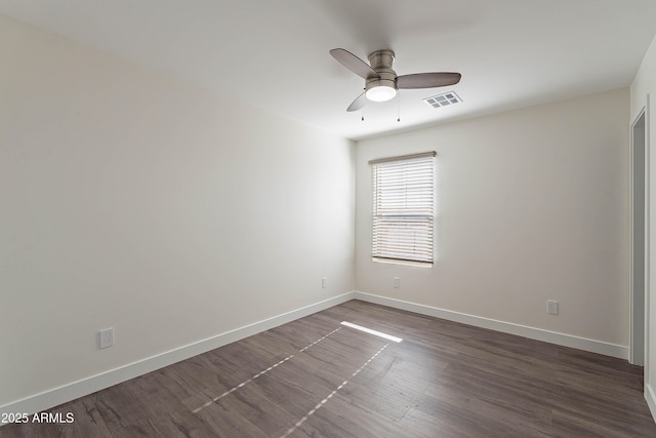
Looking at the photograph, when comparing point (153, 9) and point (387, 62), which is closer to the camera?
point (153, 9)

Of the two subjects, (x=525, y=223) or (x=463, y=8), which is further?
(x=525, y=223)

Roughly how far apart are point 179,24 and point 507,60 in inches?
94.6

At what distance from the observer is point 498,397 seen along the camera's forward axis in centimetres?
216

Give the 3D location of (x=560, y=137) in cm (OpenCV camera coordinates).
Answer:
(241, -84, 308)

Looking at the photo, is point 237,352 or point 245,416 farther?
point 237,352

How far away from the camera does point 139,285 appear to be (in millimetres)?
2453

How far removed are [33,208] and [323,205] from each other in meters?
2.95

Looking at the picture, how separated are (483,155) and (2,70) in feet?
13.9

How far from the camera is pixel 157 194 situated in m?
2.55

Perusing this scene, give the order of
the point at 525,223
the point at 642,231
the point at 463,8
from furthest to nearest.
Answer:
1. the point at 525,223
2. the point at 642,231
3. the point at 463,8

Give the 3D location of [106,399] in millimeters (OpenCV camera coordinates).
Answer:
(-1571, 1277, 2105)

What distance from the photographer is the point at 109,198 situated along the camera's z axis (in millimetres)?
2283

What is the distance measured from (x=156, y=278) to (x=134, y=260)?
0.24m

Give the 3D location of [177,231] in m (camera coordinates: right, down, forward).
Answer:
(-1.36, 0.11, 2.69)

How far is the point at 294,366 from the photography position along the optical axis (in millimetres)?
2598

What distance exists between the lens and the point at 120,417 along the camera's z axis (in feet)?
6.30

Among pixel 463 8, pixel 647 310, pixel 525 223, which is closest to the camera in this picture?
pixel 463 8

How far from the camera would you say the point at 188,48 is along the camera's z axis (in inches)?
86.7

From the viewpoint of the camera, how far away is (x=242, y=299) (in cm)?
322

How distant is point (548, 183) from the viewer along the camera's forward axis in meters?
3.14

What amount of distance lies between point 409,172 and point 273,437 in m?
3.45

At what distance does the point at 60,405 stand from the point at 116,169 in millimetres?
1690
